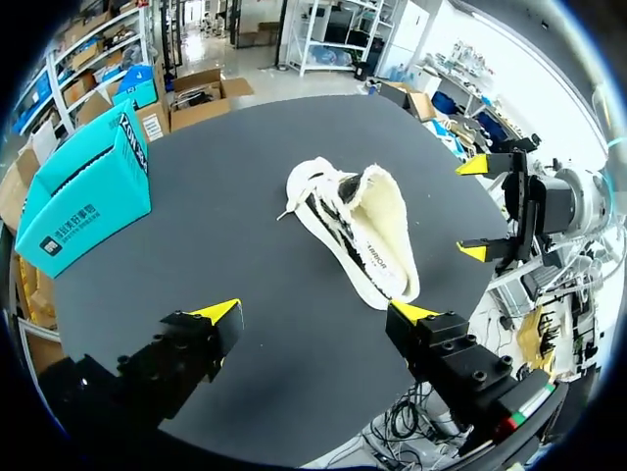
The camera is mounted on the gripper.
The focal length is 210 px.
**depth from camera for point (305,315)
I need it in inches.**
Point (305,315) sits about 9.9 inches away.

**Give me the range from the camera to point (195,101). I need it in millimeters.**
1204 millimeters from the camera.

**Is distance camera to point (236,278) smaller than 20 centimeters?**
no

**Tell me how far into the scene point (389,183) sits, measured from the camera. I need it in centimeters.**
22.5 centimeters.

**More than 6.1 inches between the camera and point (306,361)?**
yes

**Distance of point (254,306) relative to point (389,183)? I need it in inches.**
I'd say 8.8 inches.

